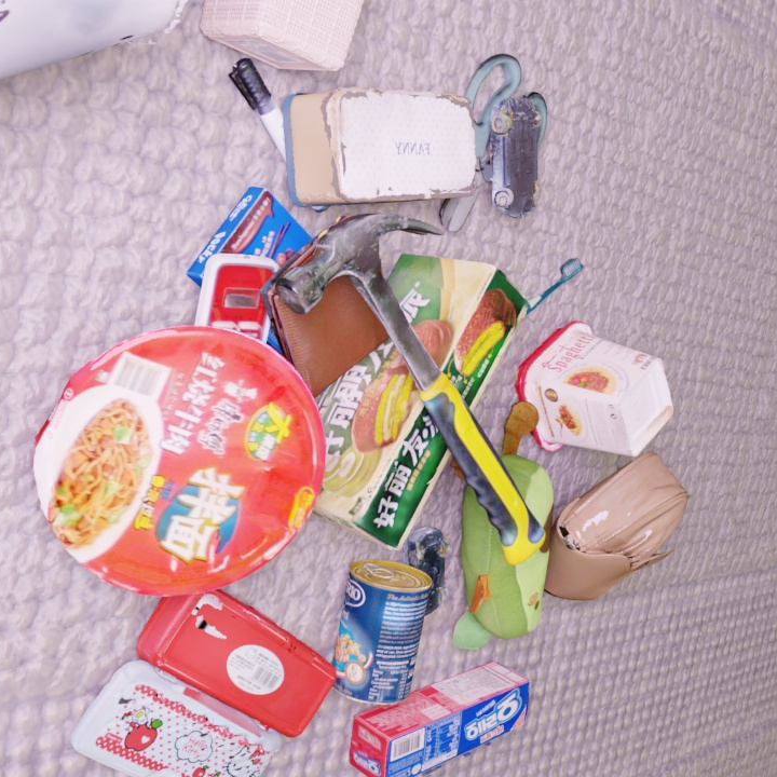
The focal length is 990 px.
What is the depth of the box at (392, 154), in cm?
77.4
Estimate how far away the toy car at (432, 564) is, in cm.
94.7
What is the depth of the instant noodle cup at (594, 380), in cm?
100.5
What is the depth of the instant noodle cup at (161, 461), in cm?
69.0
